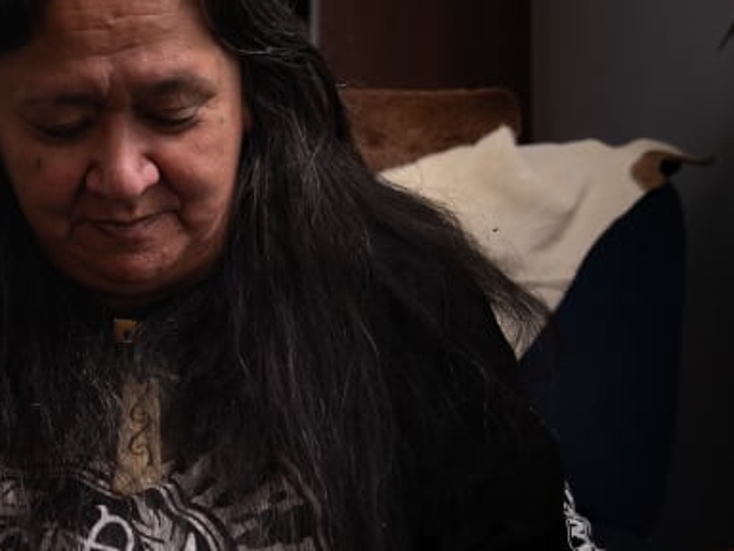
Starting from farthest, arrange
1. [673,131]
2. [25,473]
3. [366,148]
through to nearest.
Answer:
[673,131] → [366,148] → [25,473]

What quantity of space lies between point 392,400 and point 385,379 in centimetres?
2

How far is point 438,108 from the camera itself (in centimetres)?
173

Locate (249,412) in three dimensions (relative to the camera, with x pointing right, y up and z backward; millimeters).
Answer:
(-86, -101, -1147)

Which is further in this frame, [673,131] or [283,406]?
[673,131]

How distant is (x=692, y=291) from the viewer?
1992 millimetres

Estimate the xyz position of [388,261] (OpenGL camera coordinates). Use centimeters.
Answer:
(2, 1, -125)

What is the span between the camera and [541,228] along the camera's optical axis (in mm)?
1563

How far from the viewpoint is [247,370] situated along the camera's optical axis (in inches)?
45.6

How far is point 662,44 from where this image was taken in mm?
2027

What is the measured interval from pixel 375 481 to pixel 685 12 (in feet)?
3.43

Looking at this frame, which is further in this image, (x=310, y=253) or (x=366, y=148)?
(x=366, y=148)

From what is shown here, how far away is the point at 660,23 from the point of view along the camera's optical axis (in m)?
2.03

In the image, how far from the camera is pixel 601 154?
5.35 ft

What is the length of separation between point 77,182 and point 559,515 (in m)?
0.43

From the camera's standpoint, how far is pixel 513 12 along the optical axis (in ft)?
7.57

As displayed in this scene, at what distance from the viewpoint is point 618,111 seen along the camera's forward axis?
2.10 m

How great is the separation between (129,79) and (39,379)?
24 cm

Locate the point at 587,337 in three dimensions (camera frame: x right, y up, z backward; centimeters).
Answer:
(21, -6, -153)

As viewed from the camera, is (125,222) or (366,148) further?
(366,148)

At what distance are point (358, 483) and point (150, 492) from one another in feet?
0.50

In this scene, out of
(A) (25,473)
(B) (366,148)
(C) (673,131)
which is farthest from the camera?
(C) (673,131)

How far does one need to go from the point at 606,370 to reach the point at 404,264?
34cm
